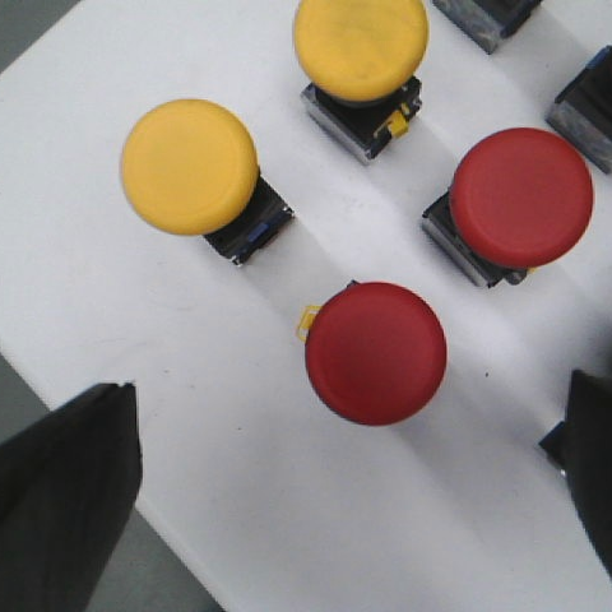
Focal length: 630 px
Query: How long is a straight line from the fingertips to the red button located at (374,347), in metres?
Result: approx. 0.056 metres
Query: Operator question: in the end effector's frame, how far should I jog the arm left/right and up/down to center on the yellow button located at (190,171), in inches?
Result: left 1.7 inches and up 1.6 inches
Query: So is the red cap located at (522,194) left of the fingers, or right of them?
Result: right
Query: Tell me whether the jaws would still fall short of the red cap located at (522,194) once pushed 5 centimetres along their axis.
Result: yes
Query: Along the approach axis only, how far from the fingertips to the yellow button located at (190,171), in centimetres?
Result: approx. 7.4 centimetres
